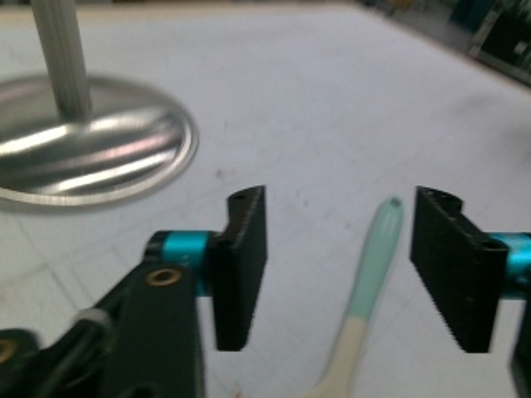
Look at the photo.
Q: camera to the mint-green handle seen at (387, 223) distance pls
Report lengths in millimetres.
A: 243 mm
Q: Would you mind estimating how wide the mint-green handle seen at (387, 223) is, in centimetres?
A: 1.7 cm
